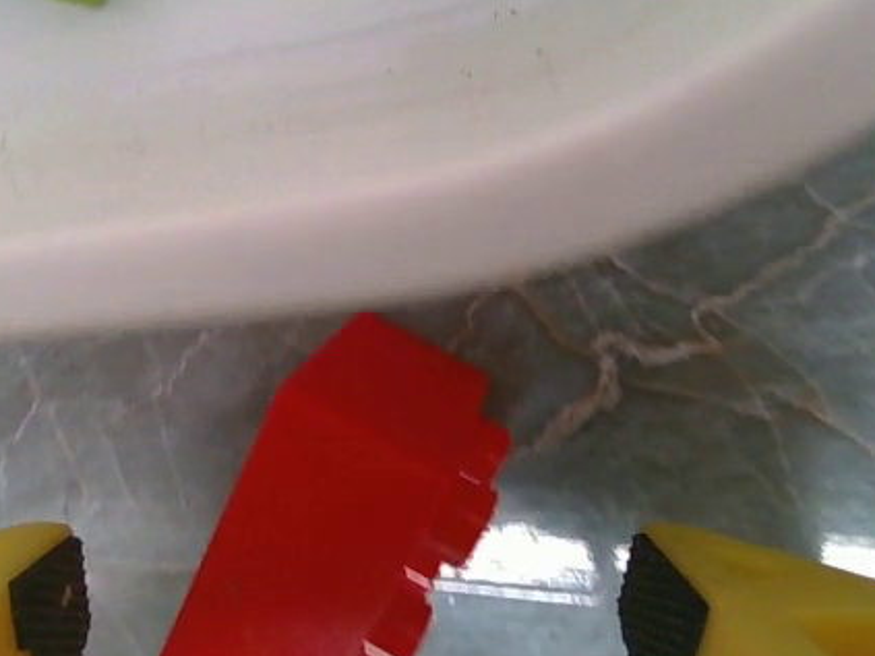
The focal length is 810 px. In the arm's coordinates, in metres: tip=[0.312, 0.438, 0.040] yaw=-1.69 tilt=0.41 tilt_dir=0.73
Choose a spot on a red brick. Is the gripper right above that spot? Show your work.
Red brick: pixel (332, 592)
Spot straight below the gripper: (353, 560)
Error right in the image: about 0.002 m
Error up in the image: about 0.003 m
Image right, in the arm's axes = (cos(yaw), sin(yaw)) = (cos(-1.69), sin(-1.69)) = (-0.119, -0.993)
Image up, in the arm's axes = (-sin(yaw), cos(yaw)) = (0.993, -0.119)
Move = error right * image right + error up * image up = 0.002 * (-0.119, -0.993) + 0.003 * (0.993, -0.119) = (0.003, -0.002) m
Goal = tip + move = (0.312, 0.438) + (0.003, -0.002) = (0.315, 0.436) m
Distance to move = sqrt(0.003^2 + (-0.002)^2) = 0.004 m
Lined up (within 0.02 m)? 0.004 < 0.02, so yes
